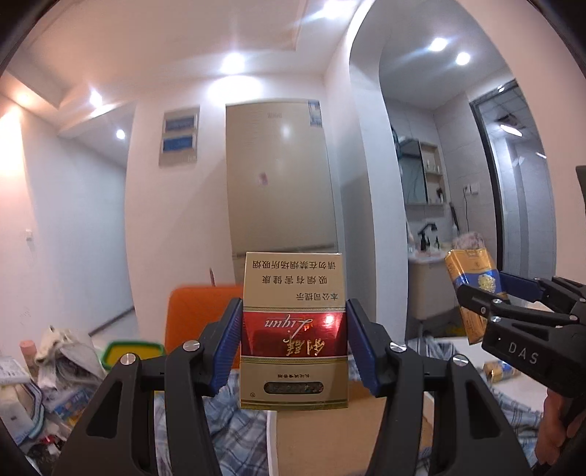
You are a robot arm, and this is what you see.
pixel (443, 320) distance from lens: 71.5in.
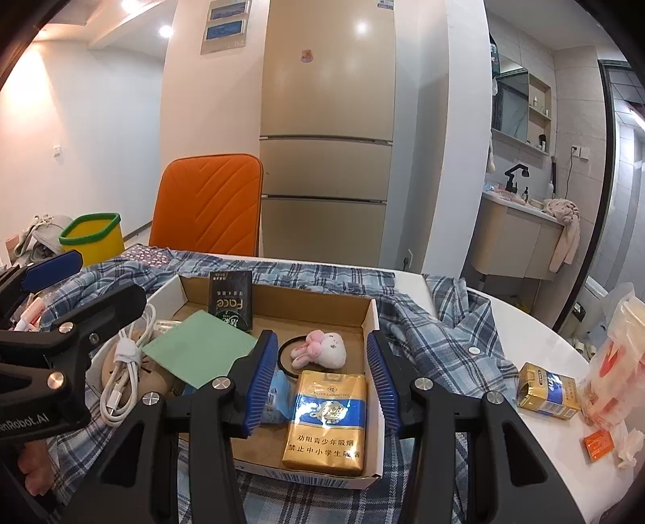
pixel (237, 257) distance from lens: 16.7in.
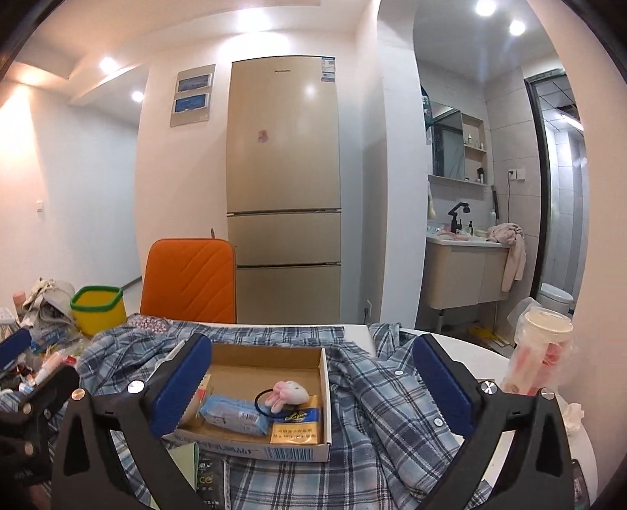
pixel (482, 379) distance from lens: 11.3in.
